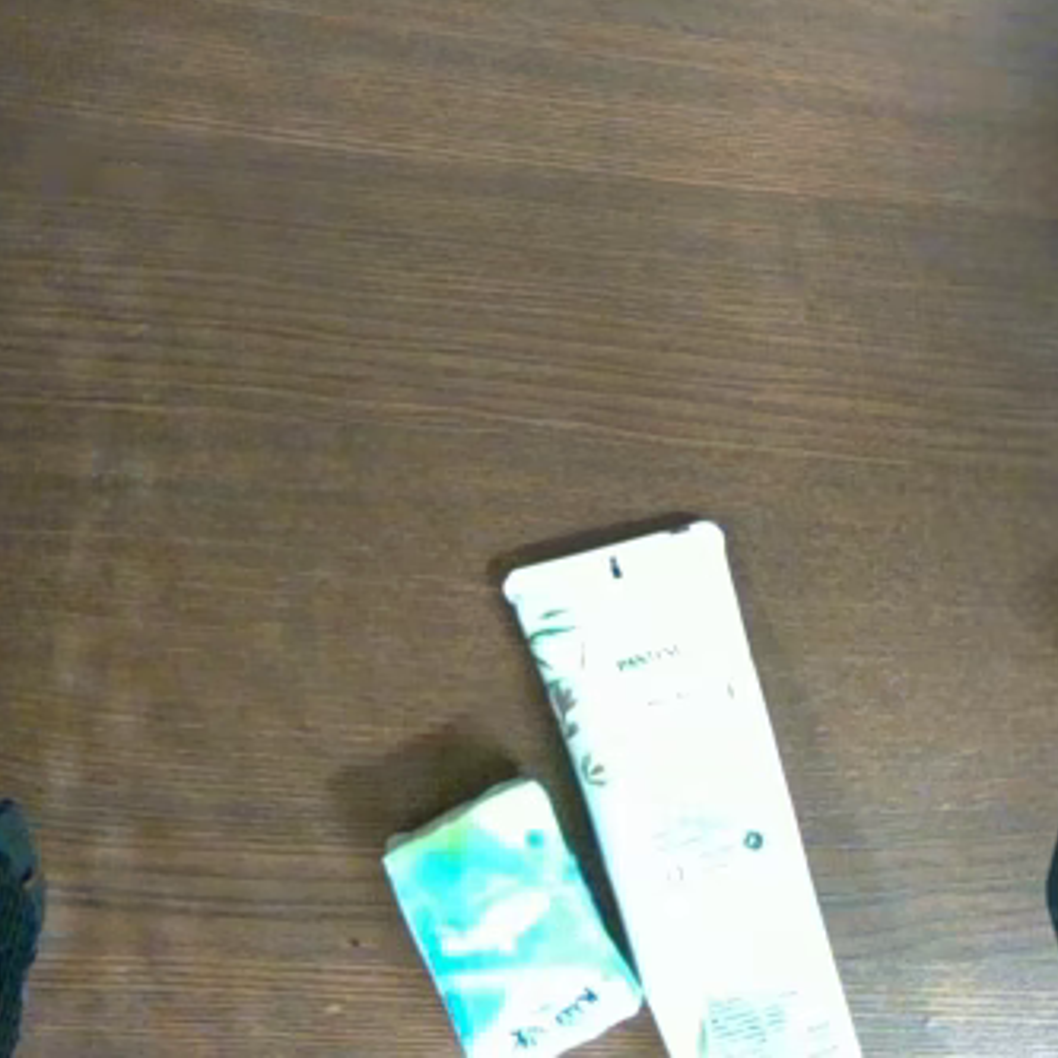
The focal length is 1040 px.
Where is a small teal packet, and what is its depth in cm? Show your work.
Location: (525, 961)
Opposite edges: (429, 968), (587, 893)
Apparent size = sqrt((587 - 429)^2 + (968 - 893)^2) = 175 px
Physical size: about 5.1 cm
Distance from the camera = focal length * physical size / apparent size = 1040 * 5.1 / 175 = 30.3 cm
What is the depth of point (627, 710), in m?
0.325
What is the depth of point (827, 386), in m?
0.385
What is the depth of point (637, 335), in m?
0.382
